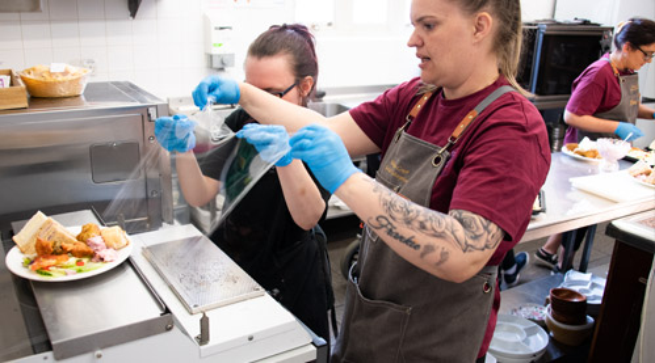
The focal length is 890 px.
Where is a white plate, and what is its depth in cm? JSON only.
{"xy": [32, 275], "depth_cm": 180.5}
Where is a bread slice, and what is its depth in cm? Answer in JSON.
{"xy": [42, 232], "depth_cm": 191.8}
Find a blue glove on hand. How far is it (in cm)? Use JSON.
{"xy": [323, 155], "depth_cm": 173.9}
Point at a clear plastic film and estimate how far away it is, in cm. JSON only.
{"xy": [231, 163], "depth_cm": 209.6}
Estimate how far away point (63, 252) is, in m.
1.912
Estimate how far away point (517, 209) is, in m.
1.705
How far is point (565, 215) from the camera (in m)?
2.748
